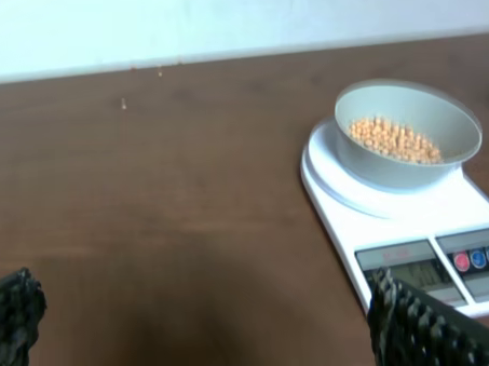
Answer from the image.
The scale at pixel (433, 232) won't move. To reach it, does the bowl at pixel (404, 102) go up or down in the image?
down
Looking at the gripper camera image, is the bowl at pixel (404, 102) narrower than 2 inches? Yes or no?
no
